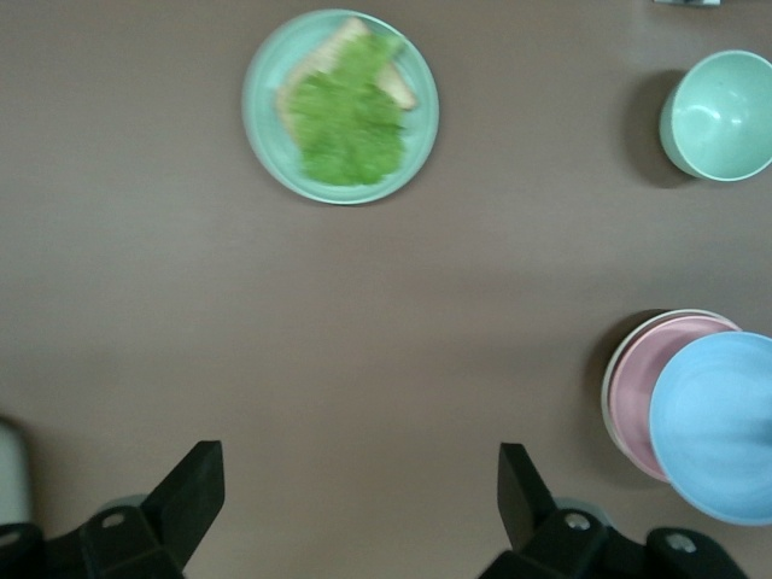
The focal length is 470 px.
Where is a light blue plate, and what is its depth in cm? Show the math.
Location: (304, 33)
Opposite edges: (243, 107), (438, 107)
Apparent size = 438 − 243 = 195 px
True size ≈ 21.0 cm
Distance = focal length × true size ÷ apparent size = 470 × 21.0 ÷ 195 = 50.6 cm
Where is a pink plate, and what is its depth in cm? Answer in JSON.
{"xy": [647, 355], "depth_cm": 51.8}
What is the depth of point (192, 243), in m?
0.513
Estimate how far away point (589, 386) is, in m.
0.568
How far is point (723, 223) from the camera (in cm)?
56.0
